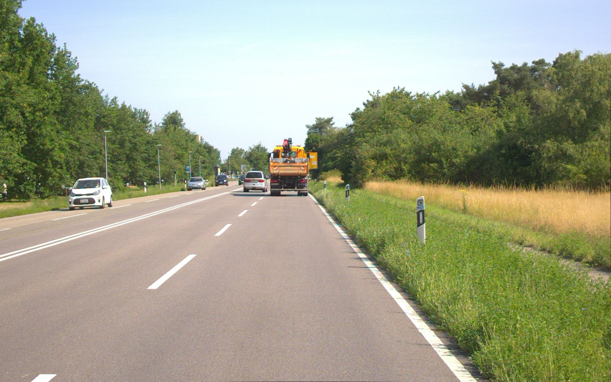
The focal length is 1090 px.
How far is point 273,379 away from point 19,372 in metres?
1.99

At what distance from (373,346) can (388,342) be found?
265mm

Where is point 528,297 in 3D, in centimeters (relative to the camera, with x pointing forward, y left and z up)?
(1114, -229, -112)

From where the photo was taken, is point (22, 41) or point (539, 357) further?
point (22, 41)

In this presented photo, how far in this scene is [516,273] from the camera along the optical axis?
46.3ft

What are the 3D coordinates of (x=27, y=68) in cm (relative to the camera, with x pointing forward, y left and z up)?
(7577, 1919, 817)

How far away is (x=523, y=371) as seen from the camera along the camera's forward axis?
7.79 meters

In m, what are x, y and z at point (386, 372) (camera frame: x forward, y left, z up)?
(8.52, -0.65, -1.44)

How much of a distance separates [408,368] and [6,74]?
56.0 meters

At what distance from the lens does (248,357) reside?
9183 mm

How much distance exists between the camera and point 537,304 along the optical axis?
411 inches

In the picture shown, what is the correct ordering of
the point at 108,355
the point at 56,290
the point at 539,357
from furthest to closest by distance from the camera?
the point at 56,290 → the point at 108,355 → the point at 539,357

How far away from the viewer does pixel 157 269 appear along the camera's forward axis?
17.3 metres

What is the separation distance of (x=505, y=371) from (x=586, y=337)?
5.35ft

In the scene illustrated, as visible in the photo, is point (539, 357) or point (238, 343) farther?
point (238, 343)

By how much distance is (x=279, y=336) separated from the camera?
34.2 feet

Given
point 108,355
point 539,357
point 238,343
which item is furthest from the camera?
point 238,343

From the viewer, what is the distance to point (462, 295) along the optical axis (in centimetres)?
1147

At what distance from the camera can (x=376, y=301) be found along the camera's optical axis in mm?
13267

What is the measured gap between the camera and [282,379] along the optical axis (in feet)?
26.9

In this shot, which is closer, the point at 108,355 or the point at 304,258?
the point at 108,355

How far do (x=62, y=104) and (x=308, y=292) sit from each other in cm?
6517

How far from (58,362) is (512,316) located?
3.75 meters
